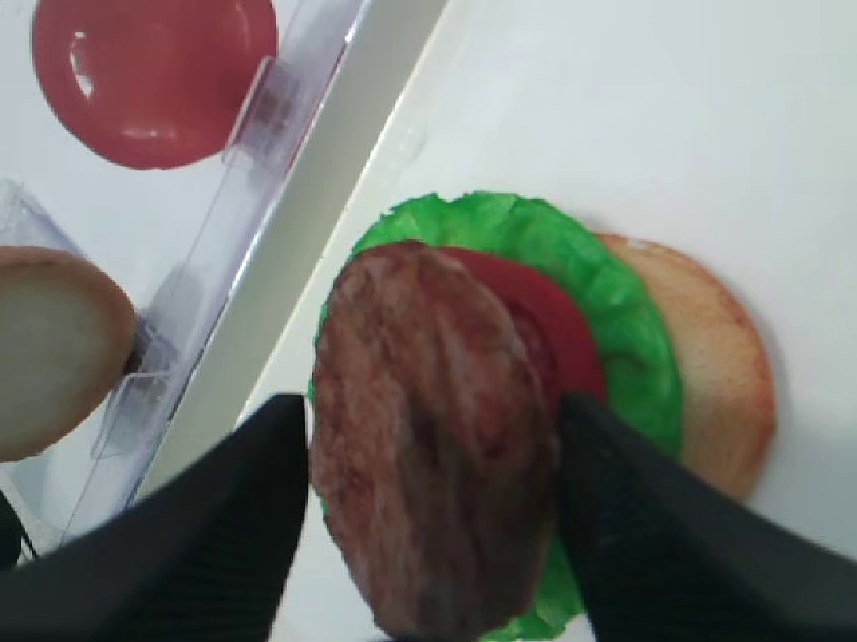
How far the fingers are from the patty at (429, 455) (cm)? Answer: The gap is 1.3 cm.
